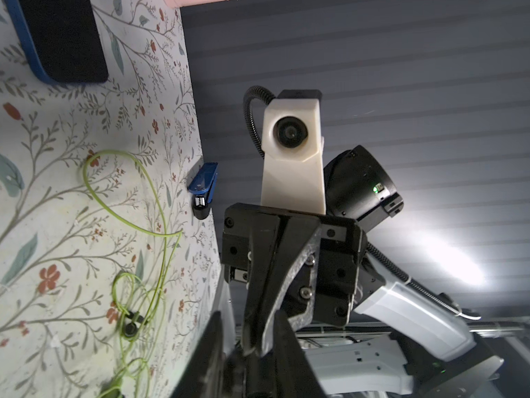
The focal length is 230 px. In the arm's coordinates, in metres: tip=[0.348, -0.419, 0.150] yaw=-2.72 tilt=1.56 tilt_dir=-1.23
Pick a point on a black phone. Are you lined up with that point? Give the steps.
Black phone: at (49, 9)
Spot straight below the gripper: (246, 322)
Error right in the picture ≈ -0.125 m
Error up in the picture ≈ 0.135 m
Picture right, in the arm's axes = (cos(yaw), sin(yaw)) = (cos(-2.72), sin(-2.72)) = (-0.912, -0.409)
Picture up, in the arm's axes = (-sin(yaw), cos(yaw)) = (0.409, -0.912)
Move = error right · picture right + error up · picture up = -0.125 · (-0.912, -0.409) + 0.135 · (0.409, -0.912) = (0.169, -0.072) m
Goal = tip + move = (0.348, -0.419) + (0.169, -0.072) = (0.517, -0.491) m
Length of the move = √(0.169² + (-0.072)²) = 0.184 m
Lined up (within 0.02 m)? 0.184 ≥ 0.02, so no
